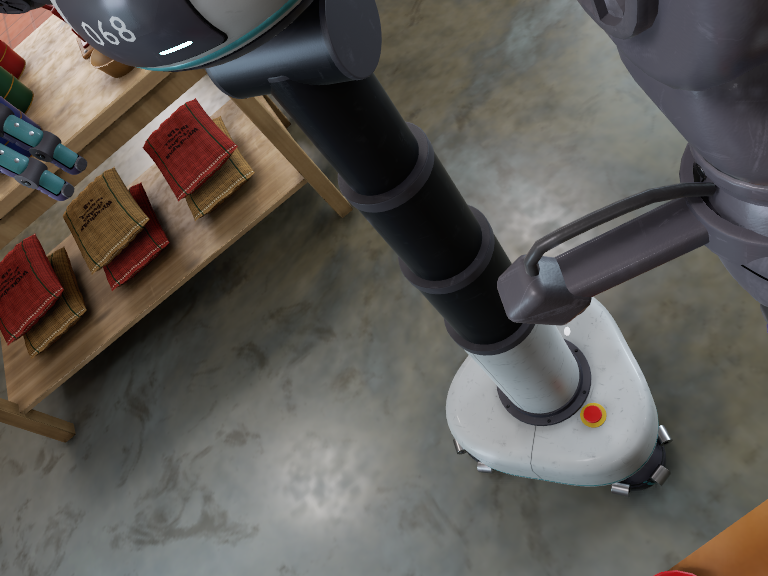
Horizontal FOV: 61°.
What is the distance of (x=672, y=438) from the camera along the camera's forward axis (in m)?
1.394

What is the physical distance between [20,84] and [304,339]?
1016 mm

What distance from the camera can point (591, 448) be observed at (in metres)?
1.205

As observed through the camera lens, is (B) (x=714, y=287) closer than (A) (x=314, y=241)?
Yes

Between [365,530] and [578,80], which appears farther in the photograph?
[578,80]

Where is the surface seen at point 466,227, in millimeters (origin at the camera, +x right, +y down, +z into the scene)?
(102, -75, 812)

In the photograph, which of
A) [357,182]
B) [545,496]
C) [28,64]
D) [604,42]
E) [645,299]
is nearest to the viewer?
[357,182]

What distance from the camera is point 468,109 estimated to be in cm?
209.5

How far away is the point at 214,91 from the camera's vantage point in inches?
110.58

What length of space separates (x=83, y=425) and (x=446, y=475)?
1.337m

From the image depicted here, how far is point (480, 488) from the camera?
5.012ft

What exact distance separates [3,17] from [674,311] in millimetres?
4684

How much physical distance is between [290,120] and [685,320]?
1599mm

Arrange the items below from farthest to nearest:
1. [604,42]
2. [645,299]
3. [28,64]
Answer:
[604,42]
[28,64]
[645,299]

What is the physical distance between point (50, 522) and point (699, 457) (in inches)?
75.06

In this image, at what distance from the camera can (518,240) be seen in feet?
5.869

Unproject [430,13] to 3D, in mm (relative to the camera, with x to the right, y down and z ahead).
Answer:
(170, -1004, 2399)

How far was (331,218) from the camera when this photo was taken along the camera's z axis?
214.7cm

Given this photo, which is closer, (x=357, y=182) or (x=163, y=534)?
(x=357, y=182)

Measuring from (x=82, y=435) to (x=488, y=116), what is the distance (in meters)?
1.698

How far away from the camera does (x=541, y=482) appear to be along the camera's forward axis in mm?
1473

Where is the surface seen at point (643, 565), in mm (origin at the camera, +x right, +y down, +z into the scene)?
(519, 555, 1312)

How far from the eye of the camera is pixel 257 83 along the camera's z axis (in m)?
0.590
